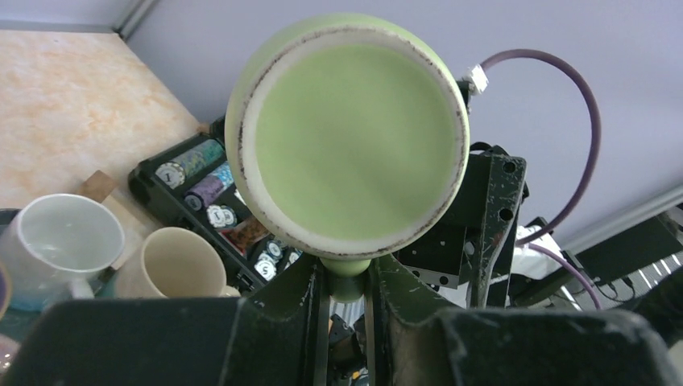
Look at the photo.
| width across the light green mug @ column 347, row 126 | 6.0 cm. |
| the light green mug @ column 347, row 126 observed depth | 8.3 cm. |
